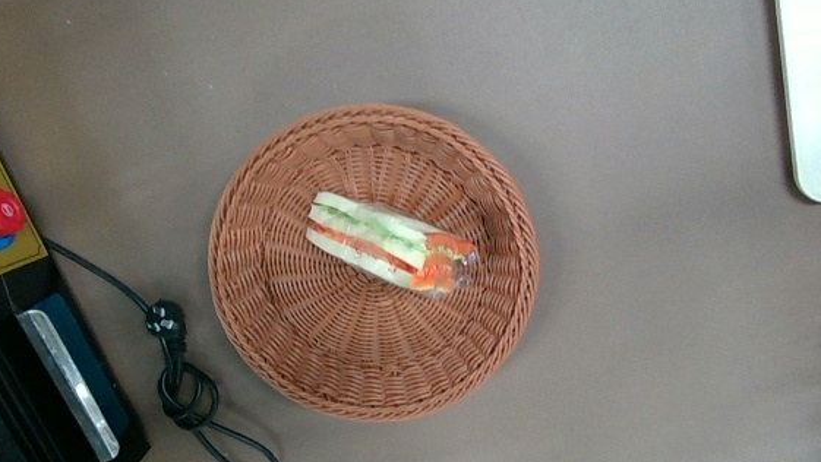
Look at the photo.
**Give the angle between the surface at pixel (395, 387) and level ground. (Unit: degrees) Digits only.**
55

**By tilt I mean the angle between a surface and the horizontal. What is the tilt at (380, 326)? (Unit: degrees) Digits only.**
1

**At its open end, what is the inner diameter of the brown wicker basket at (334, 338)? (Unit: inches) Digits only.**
10.7

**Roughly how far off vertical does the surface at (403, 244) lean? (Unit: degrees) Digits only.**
43

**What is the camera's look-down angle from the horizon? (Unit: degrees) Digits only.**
78

